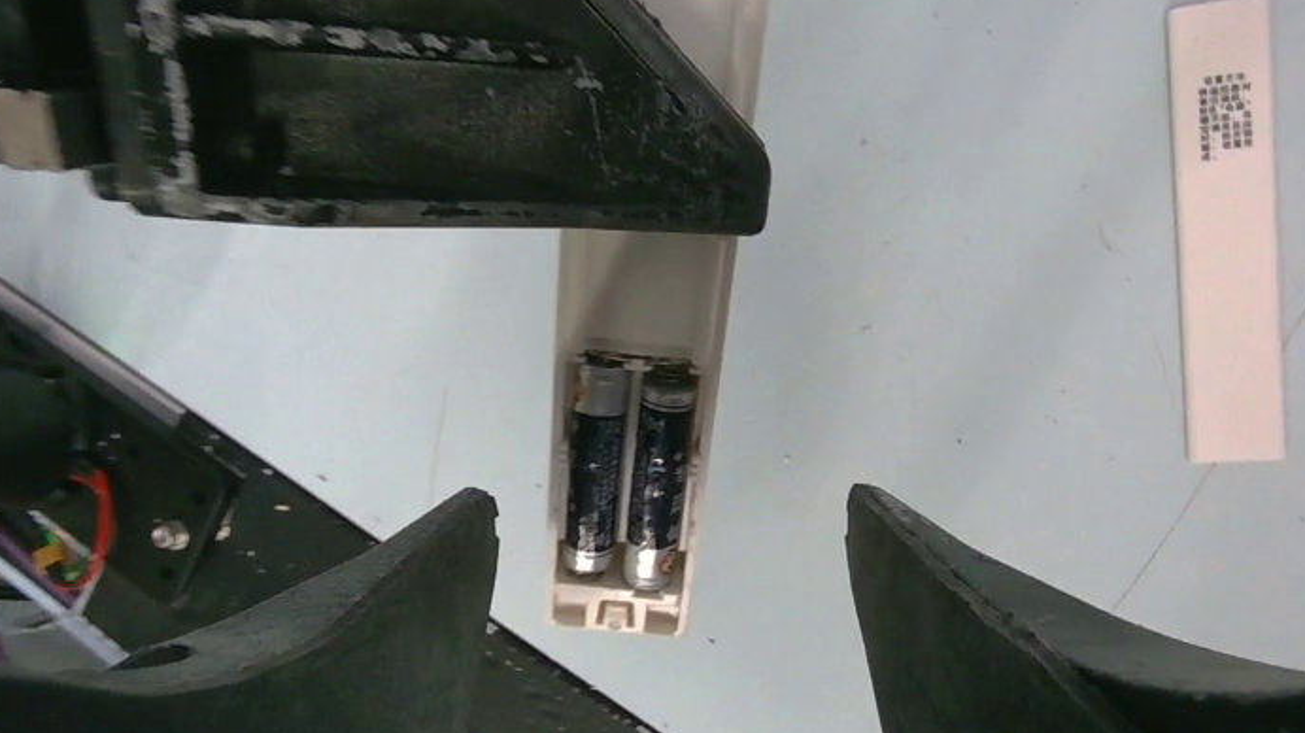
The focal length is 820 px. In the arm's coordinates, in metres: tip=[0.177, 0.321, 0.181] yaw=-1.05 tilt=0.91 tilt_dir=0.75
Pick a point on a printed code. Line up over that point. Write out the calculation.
Printed code: at (1226, 116)
Going straight down, the gripper lands at: (670, 506)
Gap right in the picture ~ 0.144 m
Gap up in the picture ~ 0.114 m
Picture right, in the arm's axes = (cos(yaw), sin(yaw)) = (cos(-1.05), sin(-1.05)) = (0.498, -0.867)
Picture up, in the arm's axes = (-sin(yaw), cos(yaw)) = (0.867, 0.498)
Move = gap right * picture right + gap up * picture up = 0.144 * (0.498, -0.867) + 0.114 * (0.867, 0.498) = (0.171, -0.068) m
Target = tip + move = (0.177, 0.321) + (0.171, -0.068) = (0.348, 0.253) m
Length of the move = sqrt(0.171**2 + (-0.068)**2) = 0.184 m
Lined up already (within 0.02 m)? 0.184 >= 0.02, so no
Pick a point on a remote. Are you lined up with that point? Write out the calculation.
Remote: at (646, 299)
Going straight down, the gripper lands at: (670, 506)
Gap right in the picture ~ 0.001 m
Gap up in the picture ~ 0.036 m
Picture right, in the arm's axes = (cos(yaw), sin(yaw)) = (cos(-1.05), sin(-1.05)) = (0.498, -0.867)
Picture up, in the arm's axes = (-sin(yaw), cos(yaw)) = (0.867, 0.498)
Move = gap right * picture right + gap up * picture up = 0.001 * (0.498, -0.867) + 0.036 * (0.867, 0.498) = (0.032, 0.017) m
Target = tip + move = (0.177, 0.321) + (0.032, 0.017) = (0.209, 0.338) m
Length of the move = sqrt(0.032**2 + 0.017**2) = 0.036 m
Lined up (within 0.02 m)? 0.036 >= 0.02, so no
